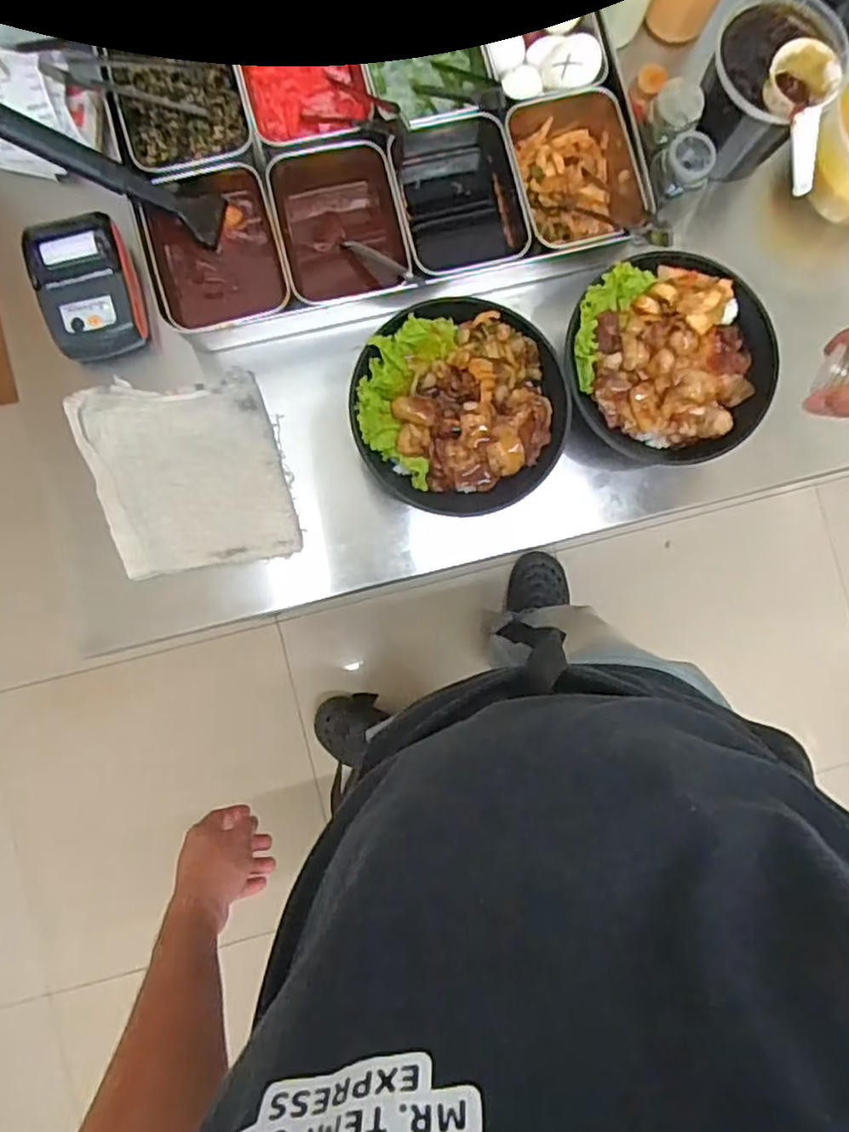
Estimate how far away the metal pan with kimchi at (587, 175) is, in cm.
61.2
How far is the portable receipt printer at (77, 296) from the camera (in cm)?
57.6
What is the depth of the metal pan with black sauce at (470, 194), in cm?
61.2
